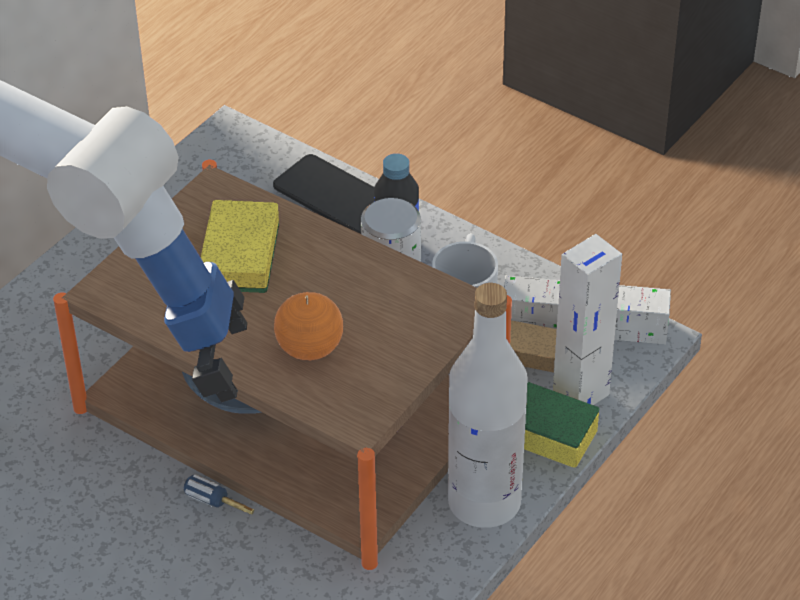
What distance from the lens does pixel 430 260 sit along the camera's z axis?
93.38 inches

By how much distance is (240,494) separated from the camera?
212.7 centimetres

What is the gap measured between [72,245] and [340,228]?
1.300 feet

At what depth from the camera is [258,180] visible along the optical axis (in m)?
2.473

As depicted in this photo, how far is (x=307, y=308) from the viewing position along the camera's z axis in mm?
1992

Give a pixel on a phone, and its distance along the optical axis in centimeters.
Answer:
[326, 190], 244.7 centimeters

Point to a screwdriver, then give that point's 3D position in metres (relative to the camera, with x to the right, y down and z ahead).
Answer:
(211, 493), at (-0.194, 0.199, 2.102)

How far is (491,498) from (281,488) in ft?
0.723

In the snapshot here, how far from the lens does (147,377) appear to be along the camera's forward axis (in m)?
2.222

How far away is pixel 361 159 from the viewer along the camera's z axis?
3.415 m

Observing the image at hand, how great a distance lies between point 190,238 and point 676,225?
4.334ft

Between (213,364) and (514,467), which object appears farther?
(514,467)

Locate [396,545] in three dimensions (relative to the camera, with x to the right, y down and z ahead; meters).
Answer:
(-0.004, 0.250, 2.078)

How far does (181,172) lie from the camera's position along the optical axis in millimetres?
2485

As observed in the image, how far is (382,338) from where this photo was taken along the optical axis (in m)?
2.049

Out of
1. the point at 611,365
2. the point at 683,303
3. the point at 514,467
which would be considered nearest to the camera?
the point at 514,467

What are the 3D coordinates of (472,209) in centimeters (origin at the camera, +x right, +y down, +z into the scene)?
(11.8, -14.7, 332.5)

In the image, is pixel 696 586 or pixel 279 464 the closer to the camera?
pixel 279 464

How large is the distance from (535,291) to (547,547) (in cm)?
67.3
